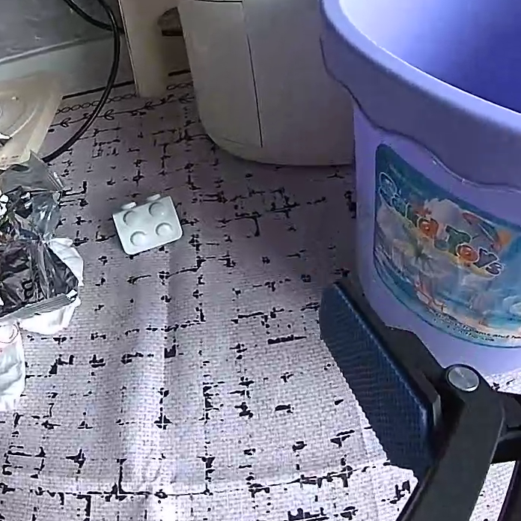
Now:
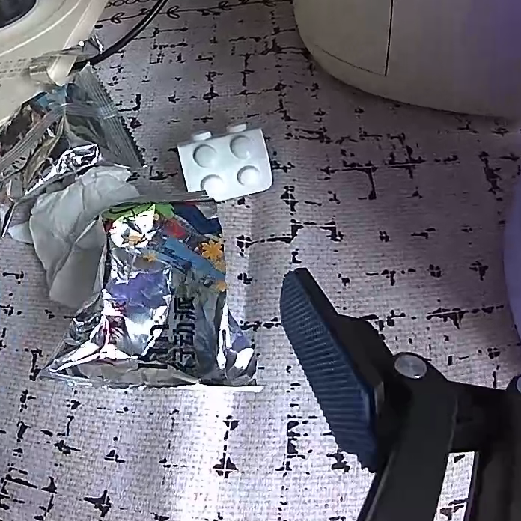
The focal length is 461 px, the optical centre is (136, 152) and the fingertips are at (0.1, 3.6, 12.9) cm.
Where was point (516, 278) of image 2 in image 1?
[362, 272]
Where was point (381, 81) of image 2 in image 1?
[261, 152]
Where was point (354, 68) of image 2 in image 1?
[240, 145]
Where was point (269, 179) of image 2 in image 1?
[180, 231]
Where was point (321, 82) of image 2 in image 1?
[221, 158]
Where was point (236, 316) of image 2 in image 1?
[161, 323]
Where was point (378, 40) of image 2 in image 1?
[252, 124]
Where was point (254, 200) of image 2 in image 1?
[171, 247]
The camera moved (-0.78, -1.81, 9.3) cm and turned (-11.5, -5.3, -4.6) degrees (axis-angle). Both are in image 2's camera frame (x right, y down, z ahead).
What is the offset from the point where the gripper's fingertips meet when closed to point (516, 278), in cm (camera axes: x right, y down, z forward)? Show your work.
Same point in image 1: (362, 272)
Lens distortion: too large to triangulate
Depth by eye ≈ 12.7 cm
Right of the camera ≈ 14.6 cm
Down from the camera ≈ 4.9 cm
From the fingertips = (right, down, depth) - fingertips = (14.6, 4.9, 12.7) - (0.1, 3.6, 12.9) = (14.5, 1.3, -0.2) cm
Between the fingers? no
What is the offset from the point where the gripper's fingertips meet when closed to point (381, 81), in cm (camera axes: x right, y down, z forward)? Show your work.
Same point in image 1: (261, 152)
Lens distortion: too large to triangulate
Depth by eye ≈ 21.7 cm
Right of the camera ≈ 12.9 cm
Down from the camera ≈ -3.7 cm
From the fingertips = (right, down, depth) - fingertips = (12.9, -3.7, 21.7) - (0.1, 3.6, 12.9) = (12.8, -7.3, 8.8) cm
Between the fingers? no
